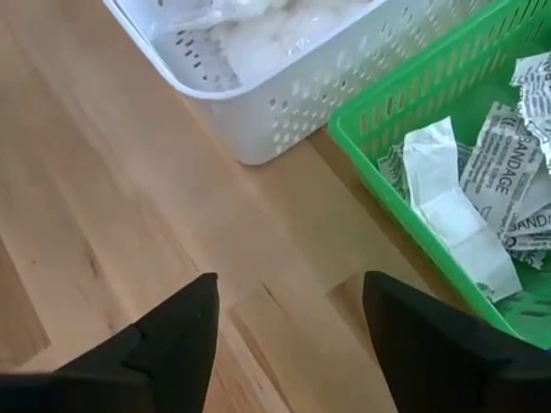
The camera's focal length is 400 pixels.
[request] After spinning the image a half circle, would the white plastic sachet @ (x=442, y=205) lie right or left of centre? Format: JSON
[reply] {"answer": "left"}
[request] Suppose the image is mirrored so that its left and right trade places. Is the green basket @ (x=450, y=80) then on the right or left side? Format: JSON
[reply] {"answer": "left"}
